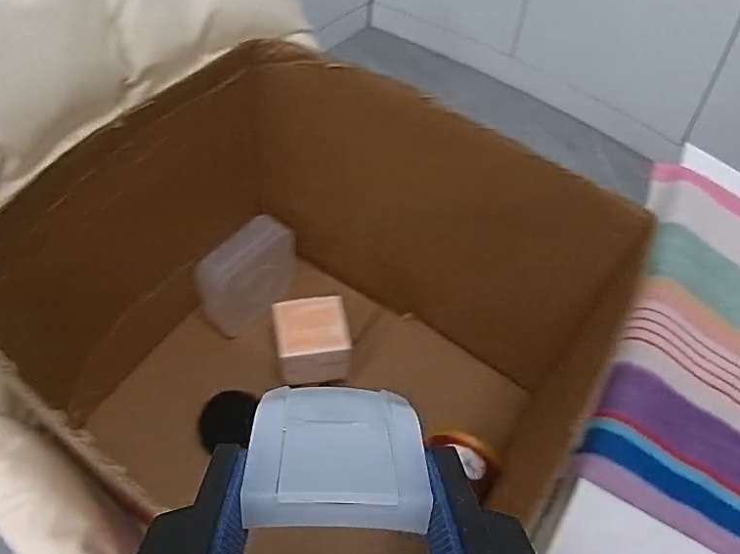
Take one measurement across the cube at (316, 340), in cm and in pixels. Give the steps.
Actual span ~ 5.6 cm
Edge pixels: (275, 344), (351, 338)
Span in the image = sqrt((351 - 275)**2 + (344 - 338)**2) = 76 px
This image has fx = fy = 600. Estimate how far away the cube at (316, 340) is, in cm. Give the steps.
Depth = focal length * actual span / span in the image = 600 * 5.6 / 76 = 44.2 cm
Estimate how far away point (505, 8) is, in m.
1.264
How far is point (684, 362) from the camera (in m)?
0.454
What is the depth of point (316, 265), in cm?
54.0
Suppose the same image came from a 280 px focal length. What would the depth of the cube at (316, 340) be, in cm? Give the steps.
Depth = focal length * actual span / span in the image = 280 * 5.6 / 76 = 20.6 cm
